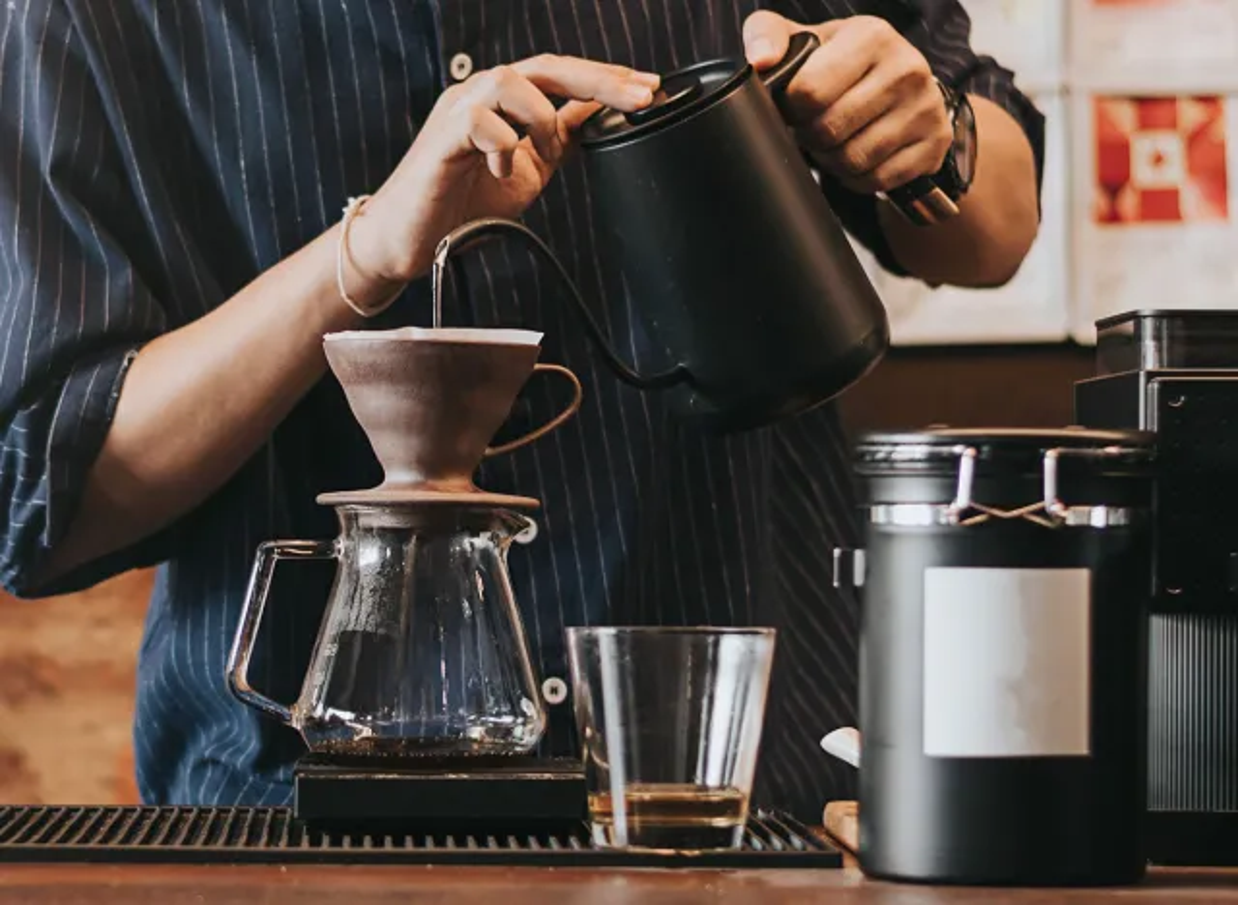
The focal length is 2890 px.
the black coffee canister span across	0.4ft.
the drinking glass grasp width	0.3ft.
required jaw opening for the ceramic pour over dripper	0.3ft.
